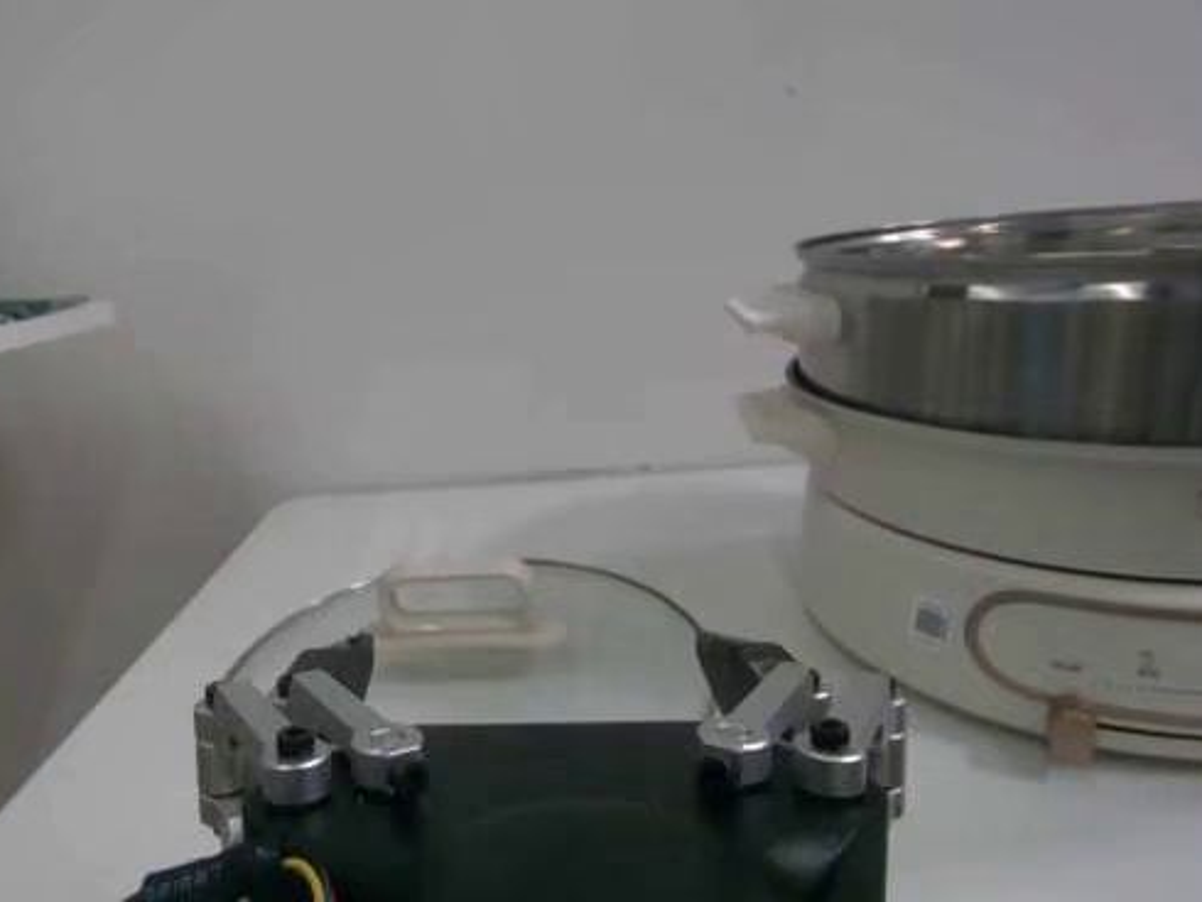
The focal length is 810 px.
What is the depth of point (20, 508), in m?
0.848
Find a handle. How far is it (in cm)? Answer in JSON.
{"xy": [796, 314], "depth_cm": 40.4}
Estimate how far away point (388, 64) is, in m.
0.692
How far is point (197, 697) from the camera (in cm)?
47.4
